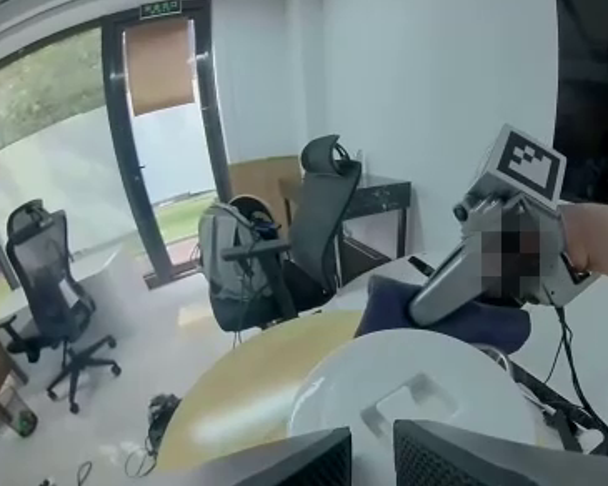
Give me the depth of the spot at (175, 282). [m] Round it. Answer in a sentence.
The picture puts the spot at (175, 282) at a depth of 2.4 m.

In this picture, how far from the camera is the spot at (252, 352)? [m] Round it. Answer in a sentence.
In camera coordinates, the spot at (252, 352) has a depth of 0.5 m.

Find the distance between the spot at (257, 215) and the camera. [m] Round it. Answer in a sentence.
The distance between the lens and the spot at (257, 215) is 1.1 m.

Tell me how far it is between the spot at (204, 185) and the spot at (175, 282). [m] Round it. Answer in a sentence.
The straight-line distance between the spot at (204, 185) and the spot at (175, 282) is 1.0 m.

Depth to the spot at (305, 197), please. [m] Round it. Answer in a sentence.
The scene depth at the spot at (305, 197) is 1.3 m.

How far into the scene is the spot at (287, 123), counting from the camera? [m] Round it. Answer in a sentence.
The camera sees the spot at (287, 123) at a depth of 2.2 m.

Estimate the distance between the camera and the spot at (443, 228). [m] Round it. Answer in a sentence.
The camera is separated from the spot at (443, 228) by 1.1 m.

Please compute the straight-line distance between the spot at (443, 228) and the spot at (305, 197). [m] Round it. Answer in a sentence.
Going straight from the spot at (443, 228) to the spot at (305, 197) covers 0.7 m.

